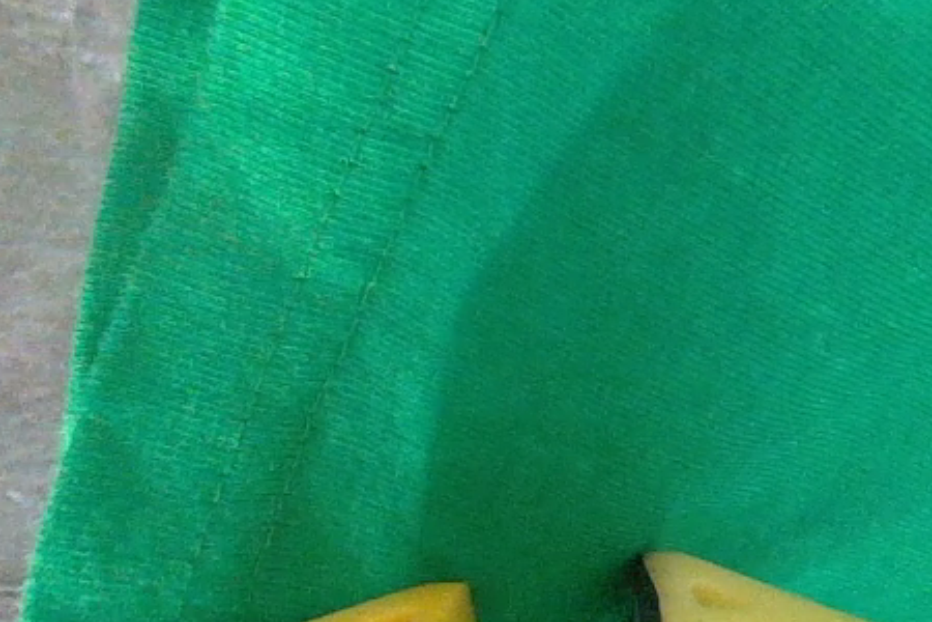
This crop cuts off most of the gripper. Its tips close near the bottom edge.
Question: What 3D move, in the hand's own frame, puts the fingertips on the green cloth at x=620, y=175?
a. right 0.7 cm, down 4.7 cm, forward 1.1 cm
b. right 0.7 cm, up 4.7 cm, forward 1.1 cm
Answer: b

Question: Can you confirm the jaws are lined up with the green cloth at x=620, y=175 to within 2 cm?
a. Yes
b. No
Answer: b

